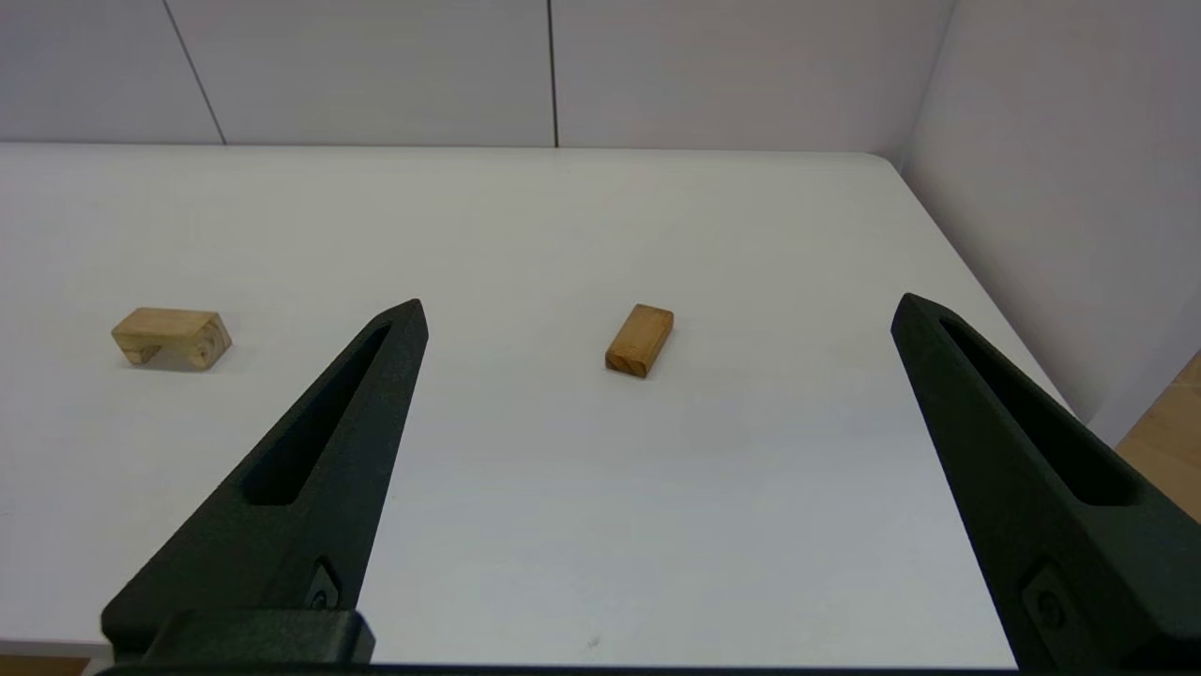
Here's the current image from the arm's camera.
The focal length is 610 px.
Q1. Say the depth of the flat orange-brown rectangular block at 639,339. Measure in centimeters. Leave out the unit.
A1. 38

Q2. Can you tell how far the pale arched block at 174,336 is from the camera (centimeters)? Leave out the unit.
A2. 37

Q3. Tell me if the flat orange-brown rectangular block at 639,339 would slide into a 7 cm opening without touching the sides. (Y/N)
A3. Y

